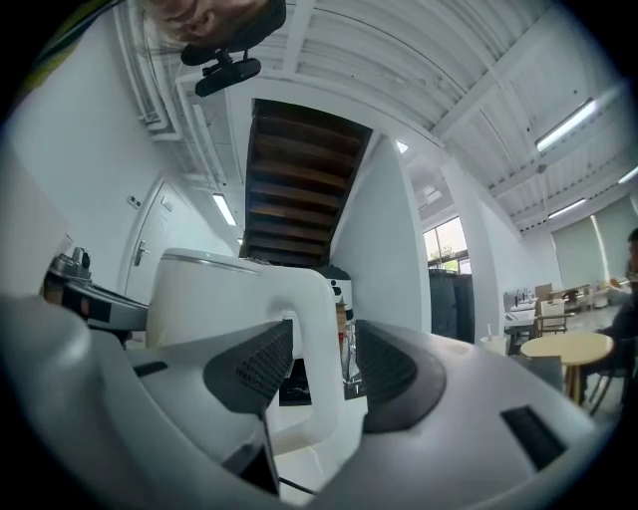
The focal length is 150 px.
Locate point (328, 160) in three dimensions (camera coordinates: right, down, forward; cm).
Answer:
(10.6, -109.3, 163.6)

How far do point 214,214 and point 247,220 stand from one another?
1.88 meters

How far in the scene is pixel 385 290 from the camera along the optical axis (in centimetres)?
114.4

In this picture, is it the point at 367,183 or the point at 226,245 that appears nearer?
the point at 367,183

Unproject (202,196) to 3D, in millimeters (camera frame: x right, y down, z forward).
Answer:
(-2462, -1174, 2608)

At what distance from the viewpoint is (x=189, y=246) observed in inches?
97.48

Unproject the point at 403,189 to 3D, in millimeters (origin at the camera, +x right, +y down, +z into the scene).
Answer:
(677, -507, 1078)

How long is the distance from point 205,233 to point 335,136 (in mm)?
3354

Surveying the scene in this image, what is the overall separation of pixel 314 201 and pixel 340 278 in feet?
3.48

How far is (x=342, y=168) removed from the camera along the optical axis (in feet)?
5.70

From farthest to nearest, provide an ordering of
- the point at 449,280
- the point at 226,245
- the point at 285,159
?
the point at 226,245 > the point at 285,159 > the point at 449,280

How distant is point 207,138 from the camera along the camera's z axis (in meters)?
1.33

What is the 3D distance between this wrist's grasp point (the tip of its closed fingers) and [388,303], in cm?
116.7

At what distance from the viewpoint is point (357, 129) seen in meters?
1.44

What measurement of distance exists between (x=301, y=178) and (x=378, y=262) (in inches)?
51.94

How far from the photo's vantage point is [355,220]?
1.88 m

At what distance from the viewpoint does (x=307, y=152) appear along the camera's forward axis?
1530mm

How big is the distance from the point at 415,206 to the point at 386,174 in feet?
1.70

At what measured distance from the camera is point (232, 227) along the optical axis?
3.79m

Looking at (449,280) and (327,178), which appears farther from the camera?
(327,178)

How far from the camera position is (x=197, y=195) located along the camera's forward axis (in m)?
2.44

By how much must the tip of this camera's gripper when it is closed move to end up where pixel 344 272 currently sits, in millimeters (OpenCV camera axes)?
(266, 158, 1442)

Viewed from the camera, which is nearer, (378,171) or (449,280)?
(449,280)

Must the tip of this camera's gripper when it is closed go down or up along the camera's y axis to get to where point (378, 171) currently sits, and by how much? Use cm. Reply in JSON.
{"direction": "up", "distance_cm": 92.9}

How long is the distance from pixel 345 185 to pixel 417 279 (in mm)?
1452

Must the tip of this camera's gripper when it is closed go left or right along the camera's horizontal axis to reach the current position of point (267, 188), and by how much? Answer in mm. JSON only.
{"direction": "left", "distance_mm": 653}

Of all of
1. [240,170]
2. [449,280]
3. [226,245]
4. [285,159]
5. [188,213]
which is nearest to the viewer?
[449,280]
